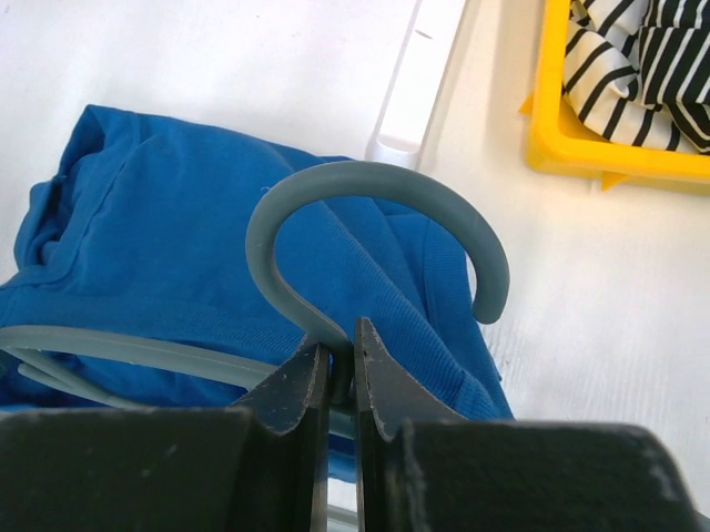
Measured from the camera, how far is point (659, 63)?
23.5cm

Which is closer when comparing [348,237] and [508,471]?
[508,471]

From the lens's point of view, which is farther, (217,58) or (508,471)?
(217,58)

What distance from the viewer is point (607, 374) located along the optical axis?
27.5 centimetres

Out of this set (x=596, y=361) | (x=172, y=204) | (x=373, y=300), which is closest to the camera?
(x=373, y=300)

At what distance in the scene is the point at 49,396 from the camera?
0.766 feet

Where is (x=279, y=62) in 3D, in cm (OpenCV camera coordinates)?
(-5.5, -14.9, 31.0)

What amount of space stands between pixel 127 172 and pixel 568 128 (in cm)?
28.4

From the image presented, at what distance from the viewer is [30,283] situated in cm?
23.4

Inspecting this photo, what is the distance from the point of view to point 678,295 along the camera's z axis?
28.1cm

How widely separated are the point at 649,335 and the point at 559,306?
0.197ft

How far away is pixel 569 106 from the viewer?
29.3 cm

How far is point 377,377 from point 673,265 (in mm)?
280

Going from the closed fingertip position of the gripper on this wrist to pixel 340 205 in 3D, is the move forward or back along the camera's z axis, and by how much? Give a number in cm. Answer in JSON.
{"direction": "forward", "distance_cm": 9.3}

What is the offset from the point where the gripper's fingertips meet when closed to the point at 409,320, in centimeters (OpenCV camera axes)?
(3.0, 0.4, 5.8)

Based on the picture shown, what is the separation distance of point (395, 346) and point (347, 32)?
235 mm

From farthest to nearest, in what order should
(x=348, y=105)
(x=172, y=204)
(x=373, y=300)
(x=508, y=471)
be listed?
(x=348, y=105) → (x=172, y=204) → (x=373, y=300) → (x=508, y=471)

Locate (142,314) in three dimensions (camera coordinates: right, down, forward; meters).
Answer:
(-0.112, 0.024, 0.228)

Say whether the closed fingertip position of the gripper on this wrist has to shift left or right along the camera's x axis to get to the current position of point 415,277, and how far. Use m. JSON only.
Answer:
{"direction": "right", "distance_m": 0.038}

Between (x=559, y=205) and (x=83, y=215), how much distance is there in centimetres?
29.9

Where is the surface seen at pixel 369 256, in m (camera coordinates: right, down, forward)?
(0.008, -0.007, 0.222)

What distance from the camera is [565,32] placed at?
0.244m

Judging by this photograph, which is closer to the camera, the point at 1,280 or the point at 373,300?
the point at 373,300

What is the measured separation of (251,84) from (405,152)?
12.5 cm

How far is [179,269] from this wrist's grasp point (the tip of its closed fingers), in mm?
132

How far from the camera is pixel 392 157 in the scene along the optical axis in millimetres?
276

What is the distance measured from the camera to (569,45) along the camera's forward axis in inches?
10.85
